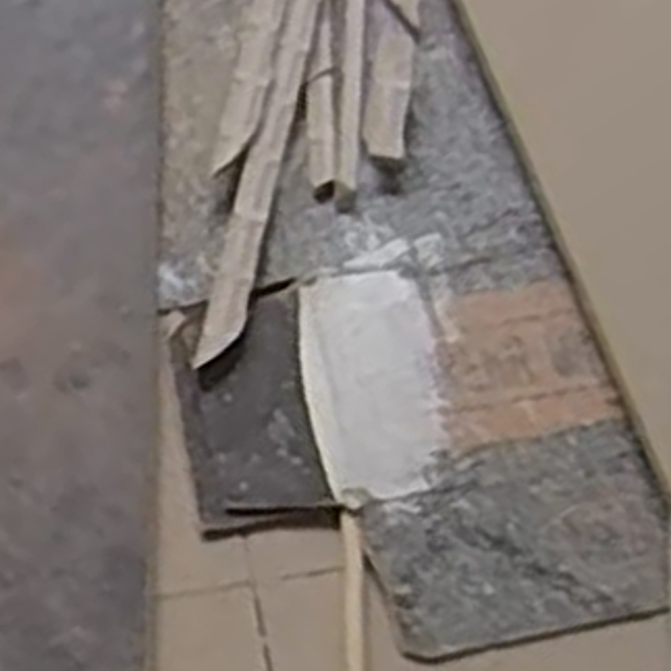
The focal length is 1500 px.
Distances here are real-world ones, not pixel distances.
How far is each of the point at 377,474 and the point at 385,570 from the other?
3.4cm

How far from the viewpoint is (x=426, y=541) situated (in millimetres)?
525

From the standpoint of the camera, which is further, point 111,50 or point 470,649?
point 111,50

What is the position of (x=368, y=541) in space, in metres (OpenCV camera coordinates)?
(0.011, 0.071, 0.521)

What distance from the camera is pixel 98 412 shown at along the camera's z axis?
0.517 metres

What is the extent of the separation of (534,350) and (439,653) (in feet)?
0.391

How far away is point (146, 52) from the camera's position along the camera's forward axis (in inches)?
22.59

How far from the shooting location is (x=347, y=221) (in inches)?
22.32

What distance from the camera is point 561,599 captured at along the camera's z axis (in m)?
0.527

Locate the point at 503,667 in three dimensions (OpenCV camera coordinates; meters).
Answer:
(0.057, 0.114, 0.515)

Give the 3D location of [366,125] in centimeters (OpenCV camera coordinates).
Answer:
(1.2, -8.0, 57.9)

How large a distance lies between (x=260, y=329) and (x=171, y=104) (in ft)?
0.327

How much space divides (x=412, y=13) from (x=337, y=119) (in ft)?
0.194

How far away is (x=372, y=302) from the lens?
557mm

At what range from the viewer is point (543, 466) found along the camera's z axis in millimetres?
544

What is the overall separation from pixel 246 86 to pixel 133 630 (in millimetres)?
206

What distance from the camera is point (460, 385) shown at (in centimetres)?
54.9

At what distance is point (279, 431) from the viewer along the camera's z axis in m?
0.530
